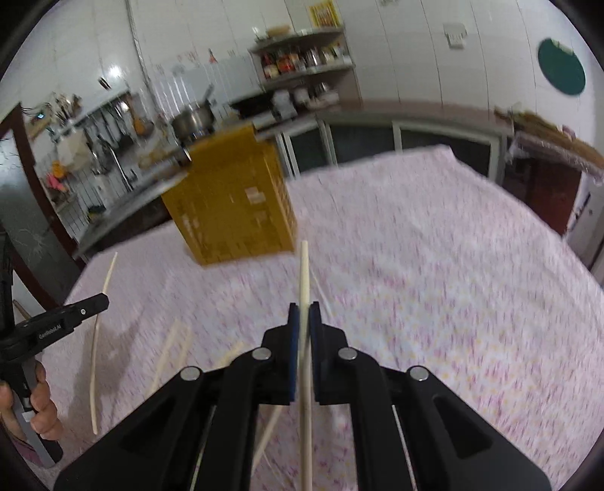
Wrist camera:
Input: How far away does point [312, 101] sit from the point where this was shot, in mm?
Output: 1529
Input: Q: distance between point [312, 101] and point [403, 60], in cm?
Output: 77.4
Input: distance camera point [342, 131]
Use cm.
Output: 122.4
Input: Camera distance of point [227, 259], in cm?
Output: 30.6
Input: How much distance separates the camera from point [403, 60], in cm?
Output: 103.6
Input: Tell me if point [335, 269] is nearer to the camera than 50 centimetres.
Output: Yes
